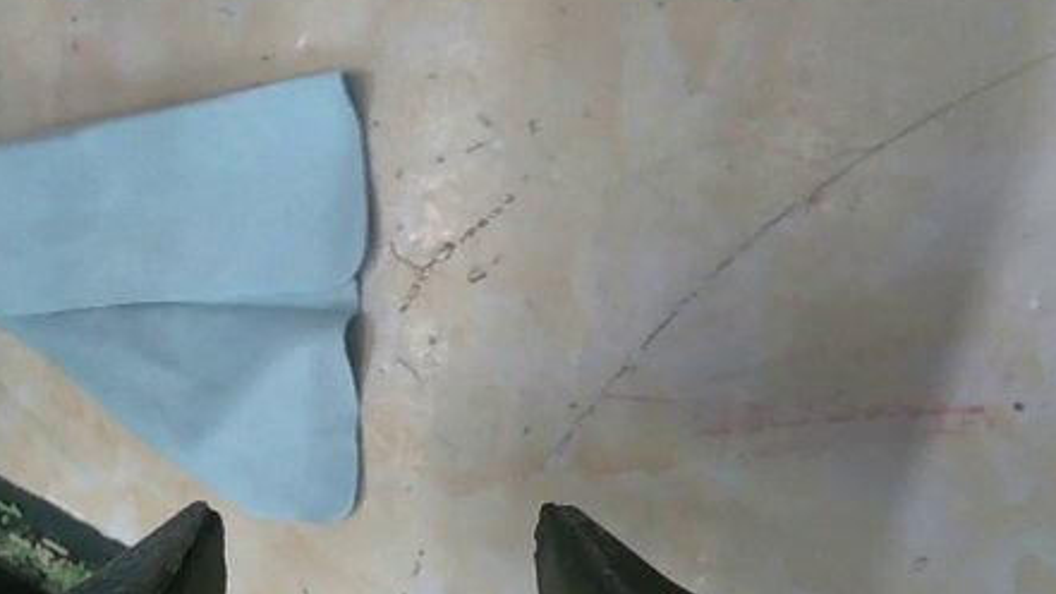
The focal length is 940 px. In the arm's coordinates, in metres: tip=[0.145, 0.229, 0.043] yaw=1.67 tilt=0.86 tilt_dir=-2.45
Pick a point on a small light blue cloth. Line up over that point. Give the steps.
Small light blue cloth: at (178, 252)
Going straight down, the gripper lands at: (489, 471)
Gap right in the image: about -0.075 m
Gap up in the image: about 0.039 m
Image right, in the arm's axes = (cos(yaw), sin(yaw)) = (cos(1.67), sin(1.67)) = (-0.099, 0.995)
Image up, in the arm's axes = (-sin(yaw), cos(yaw)) = (-0.995, -0.099)
Move = gap right * image right + gap up * image up = -0.075 * (-0.099, 0.995) + 0.039 * (-0.995, -0.099) = (-0.031, -0.078) m
New position = tip + move = (0.145, 0.229) + (-0.031, -0.078) = (0.114, 0.151) m
Length of the move = sqrt((-0.031)^2 + (-0.078)^2) = 0.084 m
Already lined up (within 0.02 m)? 0.084 >= 0.02, so no
